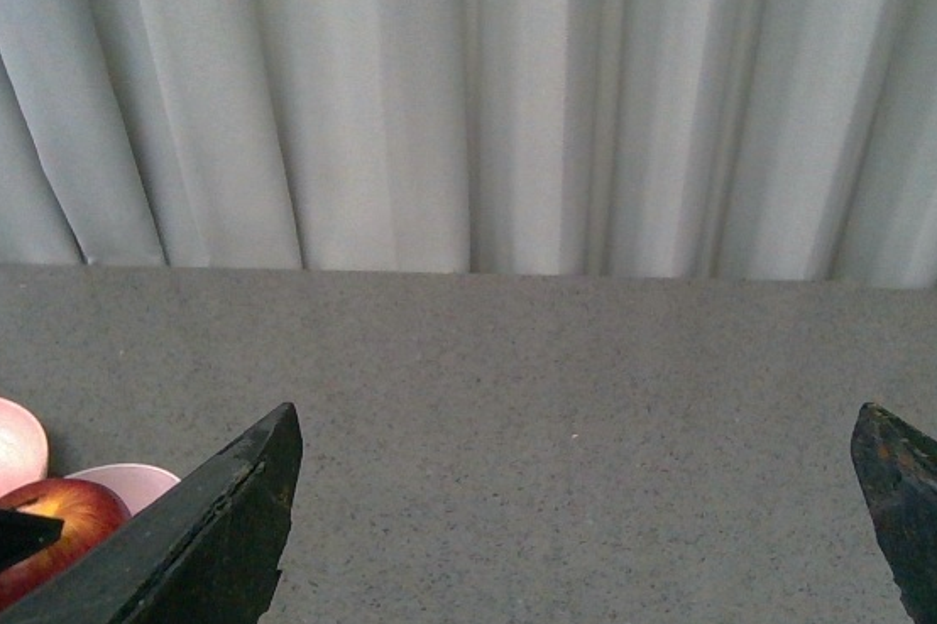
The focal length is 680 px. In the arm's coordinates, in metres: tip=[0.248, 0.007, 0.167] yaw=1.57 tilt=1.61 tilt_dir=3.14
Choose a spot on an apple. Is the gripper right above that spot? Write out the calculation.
Apple: pixel (92, 513)
Spot straight below the gripper: below the picture
Gap right in the picture ≈ -0.218 m
Gap up in the picture ≈ 0.159 m
Picture right, in the arm's axes = (cos(yaw), sin(yaw)) = (cos(1.57), sin(1.57)) = (0.001, 1.000)
Picture up, in the arm's axes = (-sin(yaw), cos(yaw)) = (-1.000, 0.001)
Move = gap right × picture right + gap up × picture up = -0.218 × (0.001, 1.000) + 0.159 × (-1.000, 0.001) = (-0.159, -0.218) m
Target = tip + move = (0.248, 0.007) + (-0.159, -0.218) = (0.089, -0.211) m
Distance to move = √((-0.159)² + (-0.218)²) = 0.270 m
Lined up (within 0.02 m)? 0.270 ≥ 0.02, so no
